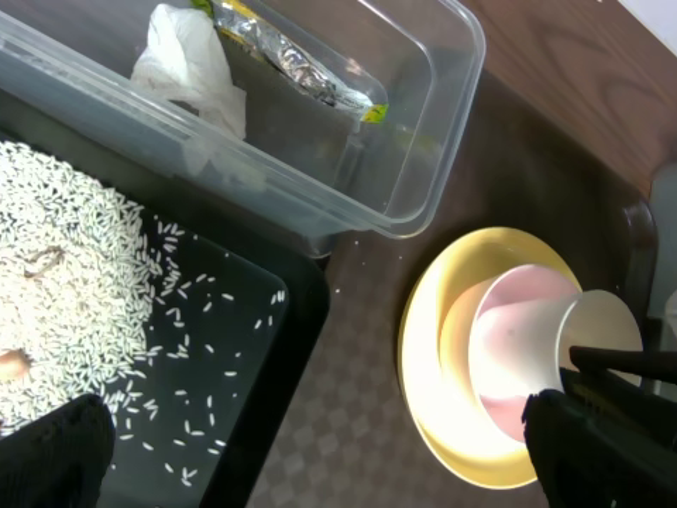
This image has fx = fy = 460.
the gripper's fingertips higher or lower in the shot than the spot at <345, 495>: higher
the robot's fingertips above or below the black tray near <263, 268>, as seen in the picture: below
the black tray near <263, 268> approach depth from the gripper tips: 0.181m
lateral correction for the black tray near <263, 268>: left
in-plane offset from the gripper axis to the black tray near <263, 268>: left by 0.032m and down by 0.061m
